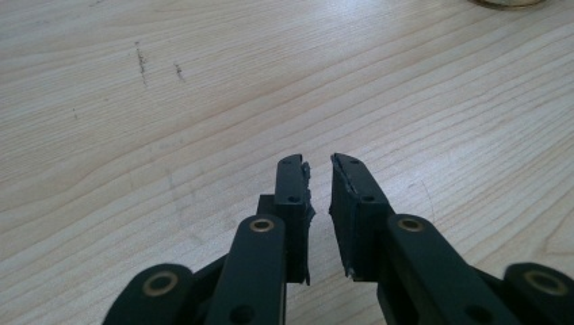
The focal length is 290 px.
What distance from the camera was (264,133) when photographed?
6.18 inches

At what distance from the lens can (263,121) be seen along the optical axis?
0.526 feet

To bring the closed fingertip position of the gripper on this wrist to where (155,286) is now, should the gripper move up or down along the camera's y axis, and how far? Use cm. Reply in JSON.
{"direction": "down", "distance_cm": 1.7}

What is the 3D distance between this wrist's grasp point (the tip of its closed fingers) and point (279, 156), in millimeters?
41

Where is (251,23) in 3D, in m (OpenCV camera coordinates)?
(-0.024, -0.092, 0.194)

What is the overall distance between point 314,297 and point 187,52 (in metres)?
0.160

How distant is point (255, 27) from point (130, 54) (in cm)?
8.2

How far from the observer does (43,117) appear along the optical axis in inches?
6.73

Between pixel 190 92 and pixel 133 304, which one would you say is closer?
pixel 133 304

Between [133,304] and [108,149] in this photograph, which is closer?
[133,304]

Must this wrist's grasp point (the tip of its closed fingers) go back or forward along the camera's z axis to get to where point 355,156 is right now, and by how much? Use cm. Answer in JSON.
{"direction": "forward", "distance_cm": 3.5}

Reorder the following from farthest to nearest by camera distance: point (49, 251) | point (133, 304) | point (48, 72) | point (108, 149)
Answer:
1. point (48, 72)
2. point (108, 149)
3. point (49, 251)
4. point (133, 304)

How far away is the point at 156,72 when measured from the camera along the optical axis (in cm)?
18.0

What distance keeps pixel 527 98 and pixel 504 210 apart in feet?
0.225

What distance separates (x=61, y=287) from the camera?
12.9 centimetres

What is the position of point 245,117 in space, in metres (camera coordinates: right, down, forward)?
(-0.023, -0.025, 0.162)

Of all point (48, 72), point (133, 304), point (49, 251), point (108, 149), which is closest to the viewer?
point (133, 304)

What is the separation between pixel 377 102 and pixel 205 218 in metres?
0.109

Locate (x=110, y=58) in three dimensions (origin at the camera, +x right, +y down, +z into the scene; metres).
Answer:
(-0.114, -0.067, 0.188)

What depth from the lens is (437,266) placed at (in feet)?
0.189

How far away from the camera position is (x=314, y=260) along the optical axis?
128mm

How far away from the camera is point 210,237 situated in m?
0.135

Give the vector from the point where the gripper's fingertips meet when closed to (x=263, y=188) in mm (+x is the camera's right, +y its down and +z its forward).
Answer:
(-21, 5, 30)

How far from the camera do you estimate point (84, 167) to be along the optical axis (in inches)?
6.10

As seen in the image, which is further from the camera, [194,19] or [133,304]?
[194,19]

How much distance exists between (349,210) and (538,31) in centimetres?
18.8

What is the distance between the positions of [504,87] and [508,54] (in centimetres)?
2.5
